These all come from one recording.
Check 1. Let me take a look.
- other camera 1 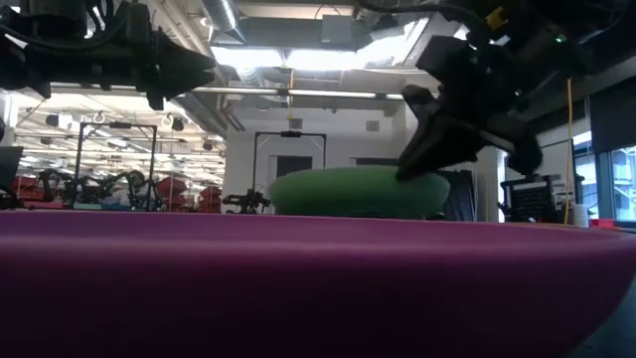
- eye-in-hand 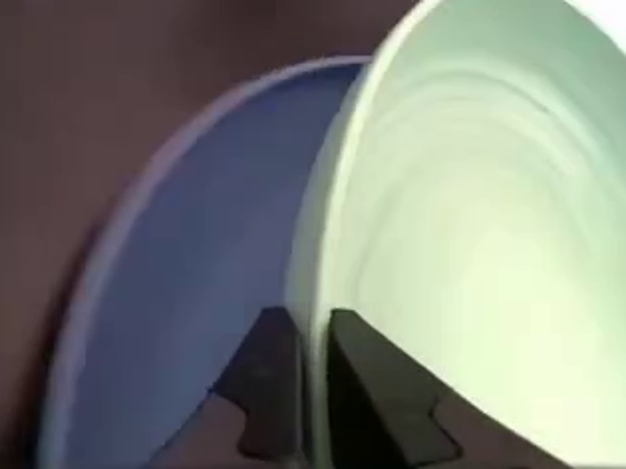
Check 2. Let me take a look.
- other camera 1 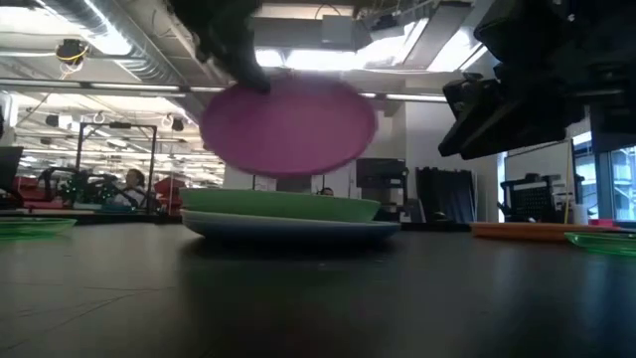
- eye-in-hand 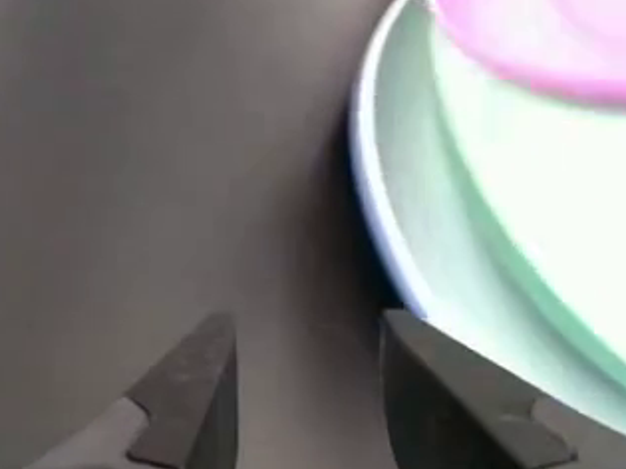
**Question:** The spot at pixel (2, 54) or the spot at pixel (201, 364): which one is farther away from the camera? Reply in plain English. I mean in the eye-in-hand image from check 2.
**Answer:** The farther one is the spot at pixel (2, 54).

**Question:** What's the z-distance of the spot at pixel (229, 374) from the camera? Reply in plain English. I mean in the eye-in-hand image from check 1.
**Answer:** Maybe 81 mm.

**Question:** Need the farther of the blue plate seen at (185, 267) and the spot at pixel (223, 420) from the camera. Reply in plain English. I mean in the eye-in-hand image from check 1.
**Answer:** The blue plate seen at (185, 267) is deeper.

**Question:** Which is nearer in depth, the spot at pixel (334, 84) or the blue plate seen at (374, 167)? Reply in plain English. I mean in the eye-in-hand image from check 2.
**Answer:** The closer one is the blue plate seen at (374, 167).

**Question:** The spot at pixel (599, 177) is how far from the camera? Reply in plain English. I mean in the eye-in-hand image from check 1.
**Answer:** Around 210 mm.

